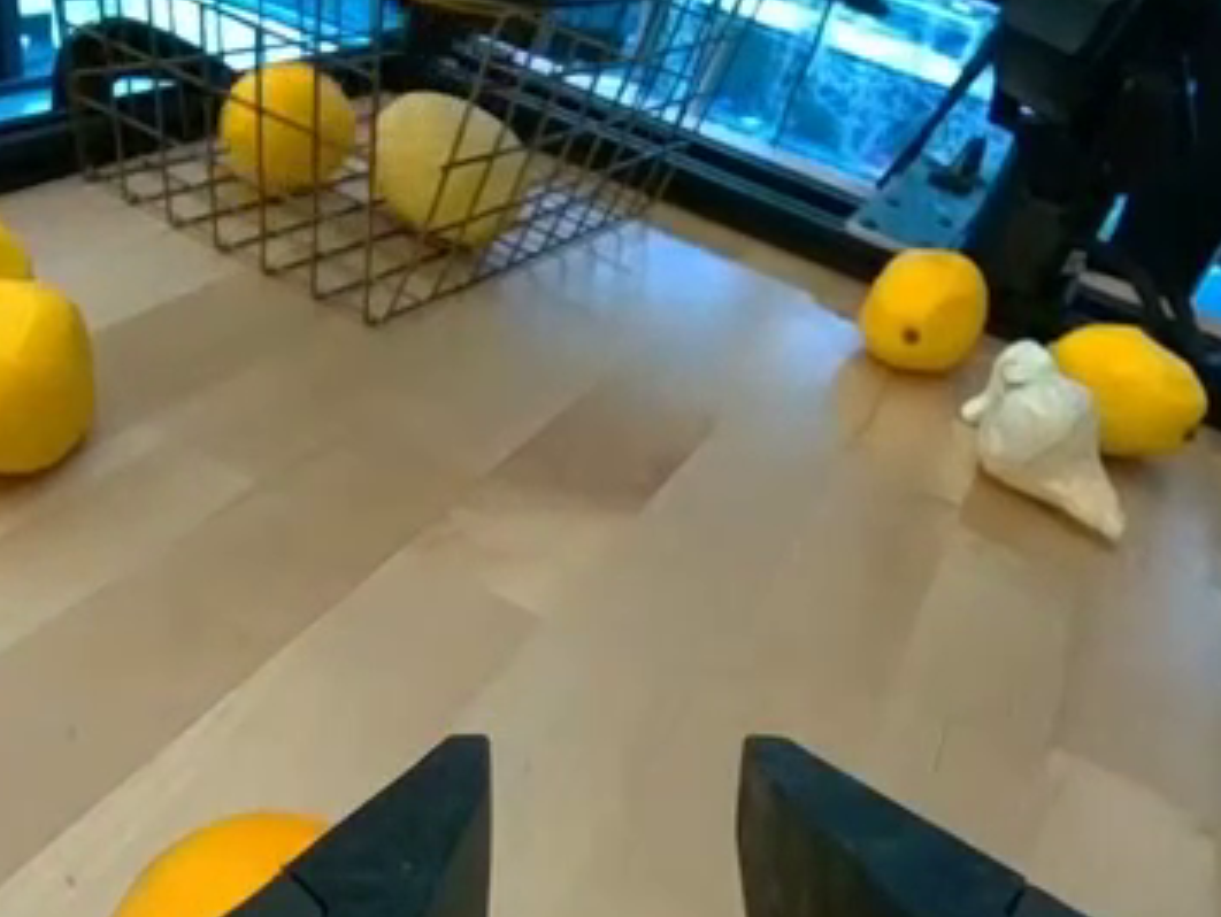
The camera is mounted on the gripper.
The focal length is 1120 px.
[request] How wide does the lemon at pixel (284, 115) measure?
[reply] Approximately 0.053 m
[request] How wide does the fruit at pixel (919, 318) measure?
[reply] Approximately 0.050 m
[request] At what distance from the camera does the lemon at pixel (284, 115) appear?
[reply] Approximately 0.469 m
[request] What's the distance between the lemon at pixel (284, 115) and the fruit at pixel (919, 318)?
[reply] Approximately 0.281 m
